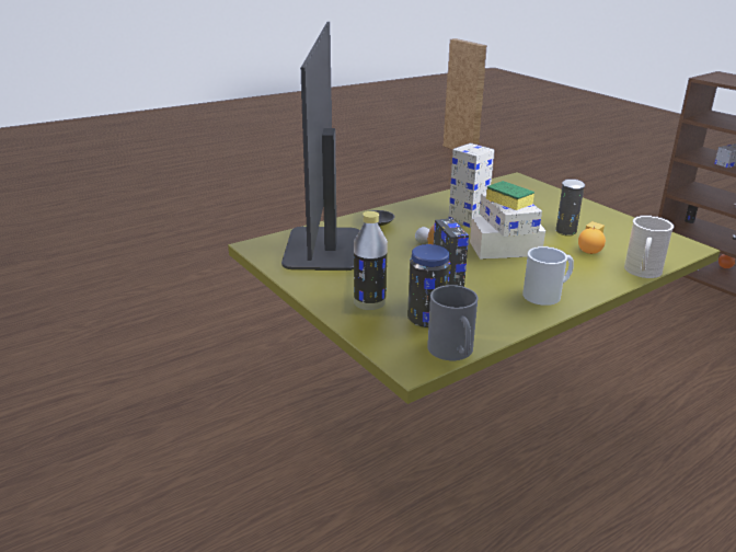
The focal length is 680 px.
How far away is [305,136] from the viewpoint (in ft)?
3.896

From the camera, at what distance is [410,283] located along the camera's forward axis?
1.280 metres

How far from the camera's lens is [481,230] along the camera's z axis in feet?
5.077

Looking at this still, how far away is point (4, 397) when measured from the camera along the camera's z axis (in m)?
2.242

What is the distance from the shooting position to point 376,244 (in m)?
1.298

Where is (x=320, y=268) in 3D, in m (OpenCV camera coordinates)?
(-0.104, -0.016, 1.506)

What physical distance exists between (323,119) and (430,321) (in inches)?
22.16

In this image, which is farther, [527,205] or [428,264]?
[527,205]

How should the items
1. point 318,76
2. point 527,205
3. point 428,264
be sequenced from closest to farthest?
point 428,264
point 318,76
point 527,205

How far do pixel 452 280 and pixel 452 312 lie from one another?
0.525ft

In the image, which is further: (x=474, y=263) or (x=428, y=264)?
(x=474, y=263)

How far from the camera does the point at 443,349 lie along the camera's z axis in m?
1.197

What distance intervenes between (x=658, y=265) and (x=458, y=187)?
51.7 centimetres

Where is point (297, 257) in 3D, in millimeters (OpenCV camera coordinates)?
(-157, -41, 1541)

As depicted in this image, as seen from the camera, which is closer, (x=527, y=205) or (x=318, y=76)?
(x=318, y=76)

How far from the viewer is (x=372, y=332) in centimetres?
128.5

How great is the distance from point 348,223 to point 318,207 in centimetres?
33.2

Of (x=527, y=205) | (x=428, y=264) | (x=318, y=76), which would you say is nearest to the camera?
(x=428, y=264)

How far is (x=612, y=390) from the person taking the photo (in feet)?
7.433

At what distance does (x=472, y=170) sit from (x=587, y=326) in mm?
1230

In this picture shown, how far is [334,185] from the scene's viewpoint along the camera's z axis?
1.506 metres

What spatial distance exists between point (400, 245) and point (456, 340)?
0.487 metres

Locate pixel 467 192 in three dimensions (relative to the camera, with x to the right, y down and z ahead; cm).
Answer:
(24.8, -21.0, 169.4)
